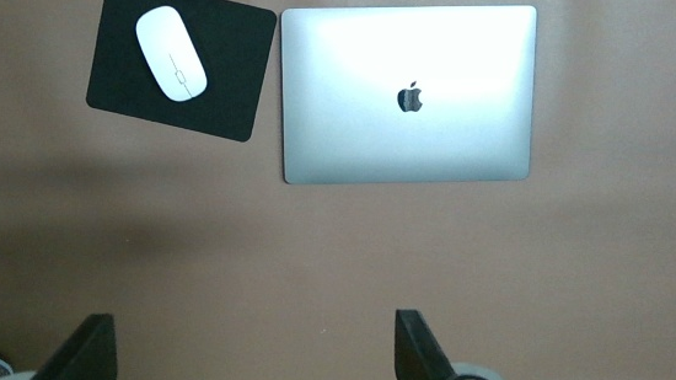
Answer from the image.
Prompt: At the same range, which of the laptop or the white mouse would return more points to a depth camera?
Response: The laptop

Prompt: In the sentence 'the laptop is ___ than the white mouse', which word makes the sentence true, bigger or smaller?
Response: Bigger

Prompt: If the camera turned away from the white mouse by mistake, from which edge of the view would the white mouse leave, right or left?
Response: Left

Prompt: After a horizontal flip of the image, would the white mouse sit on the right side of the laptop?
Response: Yes

